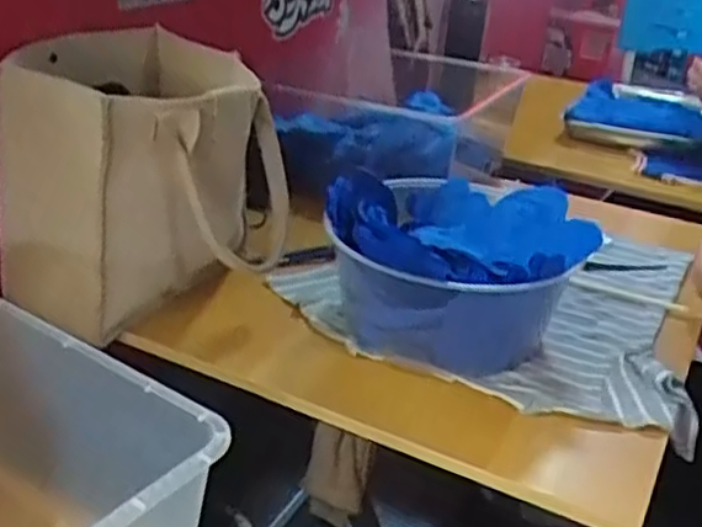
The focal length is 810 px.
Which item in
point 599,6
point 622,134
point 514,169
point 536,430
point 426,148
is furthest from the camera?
point 599,6

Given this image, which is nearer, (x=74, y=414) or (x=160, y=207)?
(x=74, y=414)

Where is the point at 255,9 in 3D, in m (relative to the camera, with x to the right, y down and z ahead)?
(-0.120, -0.321, 1.020)

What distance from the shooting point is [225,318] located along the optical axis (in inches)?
29.21

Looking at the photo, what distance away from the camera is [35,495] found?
1.950 feet

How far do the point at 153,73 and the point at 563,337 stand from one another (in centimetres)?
48.4

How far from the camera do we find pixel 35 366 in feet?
1.73

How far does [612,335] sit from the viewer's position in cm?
76.2

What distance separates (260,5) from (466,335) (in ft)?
1.89

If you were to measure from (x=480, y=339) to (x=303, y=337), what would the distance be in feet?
0.54

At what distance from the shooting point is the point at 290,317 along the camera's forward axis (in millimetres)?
762

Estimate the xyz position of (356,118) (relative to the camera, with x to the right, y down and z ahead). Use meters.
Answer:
(0.007, -0.179, 0.998)

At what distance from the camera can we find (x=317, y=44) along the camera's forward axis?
1.19 metres

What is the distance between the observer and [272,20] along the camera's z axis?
3.540ft

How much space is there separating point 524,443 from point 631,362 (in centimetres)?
15.0

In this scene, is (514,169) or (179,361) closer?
(179,361)

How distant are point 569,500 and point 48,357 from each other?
0.36 m

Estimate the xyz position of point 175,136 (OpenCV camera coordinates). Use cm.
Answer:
(-14.0, -10.2, 64.7)

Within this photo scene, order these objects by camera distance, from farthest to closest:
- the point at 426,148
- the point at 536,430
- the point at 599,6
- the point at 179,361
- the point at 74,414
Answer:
the point at 599,6 → the point at 426,148 → the point at 179,361 → the point at 536,430 → the point at 74,414

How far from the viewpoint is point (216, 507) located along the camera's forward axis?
1.18 metres

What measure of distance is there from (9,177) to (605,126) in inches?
40.91

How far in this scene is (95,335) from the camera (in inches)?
27.36
